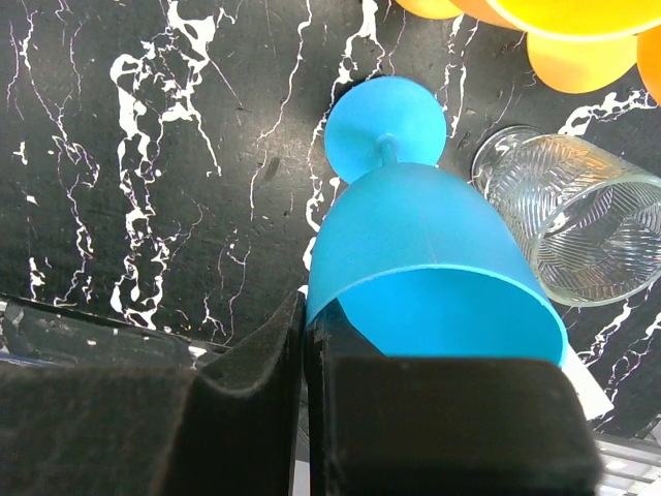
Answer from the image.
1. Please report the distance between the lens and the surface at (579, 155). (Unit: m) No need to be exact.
around 0.19 metres
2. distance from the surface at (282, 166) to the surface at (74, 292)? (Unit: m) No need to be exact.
around 0.21 metres
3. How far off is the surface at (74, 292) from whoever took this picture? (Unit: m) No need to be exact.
around 0.33 metres
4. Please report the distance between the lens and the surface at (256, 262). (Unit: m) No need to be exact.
around 0.32 metres
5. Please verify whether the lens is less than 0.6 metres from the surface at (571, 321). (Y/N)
Y
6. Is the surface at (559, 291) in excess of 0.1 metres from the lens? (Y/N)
Y
